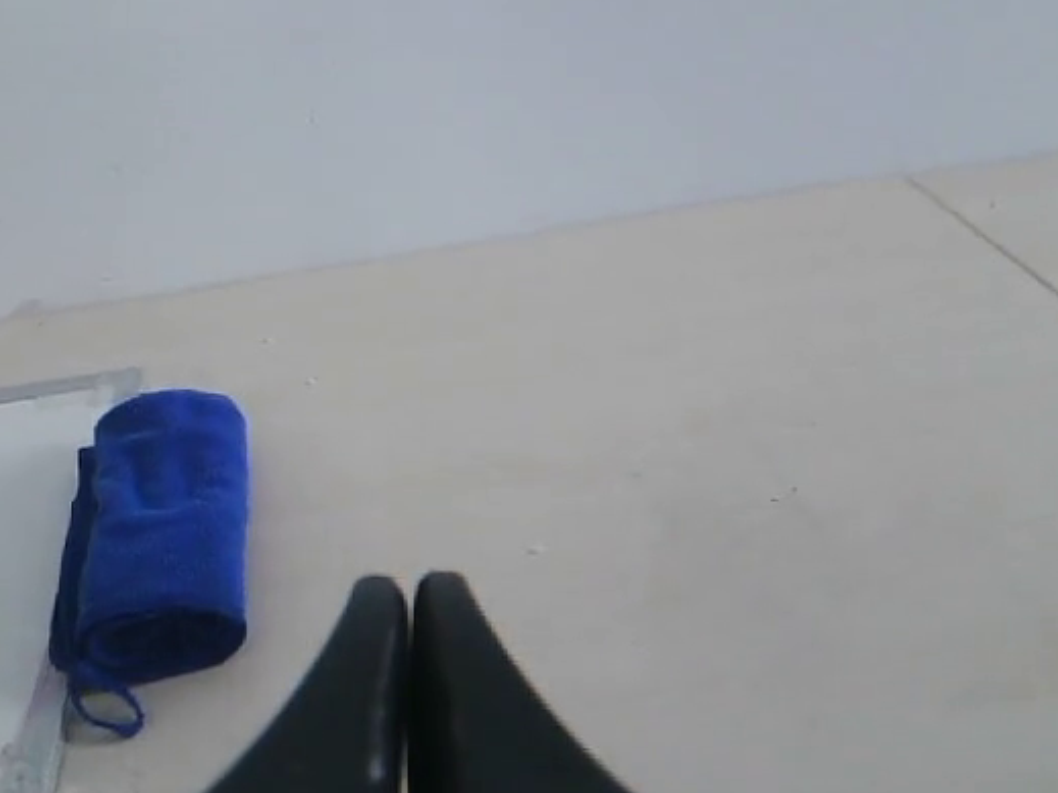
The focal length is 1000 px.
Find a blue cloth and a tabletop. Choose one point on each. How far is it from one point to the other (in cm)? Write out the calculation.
Blue cloth: at (162, 524), depth ≈ 41.3 cm
Tabletop: at (993, 243), depth ≈ 59.1 cm
Difference across the image ≈ 46.2 cm
Depth difference = 59.1 − 41.3 = 17.8 cm
Distance = √(difference across the image² + depth difference²) = √(46.2² + 17.8²) = 49.5 cm
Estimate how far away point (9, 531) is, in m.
0.489
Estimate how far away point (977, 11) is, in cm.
61.4
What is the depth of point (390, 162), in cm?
64.6
